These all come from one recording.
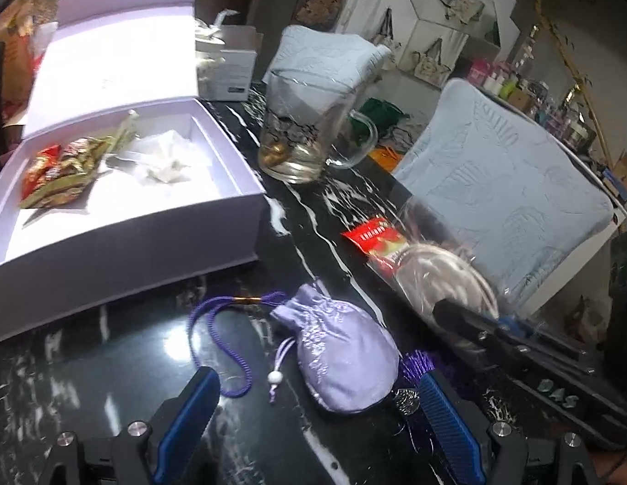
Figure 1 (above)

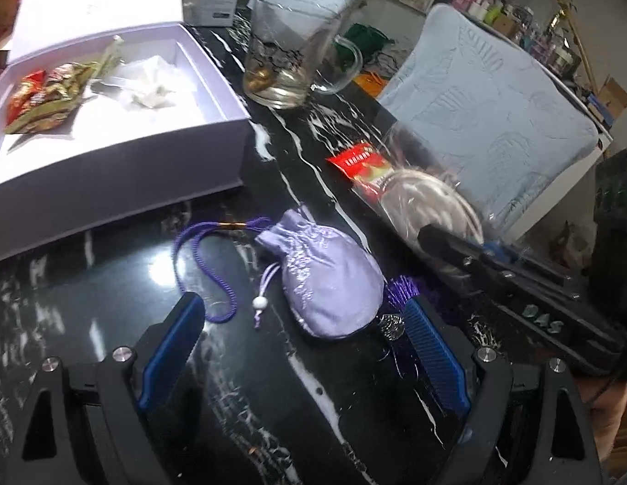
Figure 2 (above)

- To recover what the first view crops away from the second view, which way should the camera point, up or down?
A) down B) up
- A
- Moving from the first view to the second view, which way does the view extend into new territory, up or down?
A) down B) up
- A
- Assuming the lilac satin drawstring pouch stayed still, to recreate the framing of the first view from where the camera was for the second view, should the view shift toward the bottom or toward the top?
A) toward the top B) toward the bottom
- A
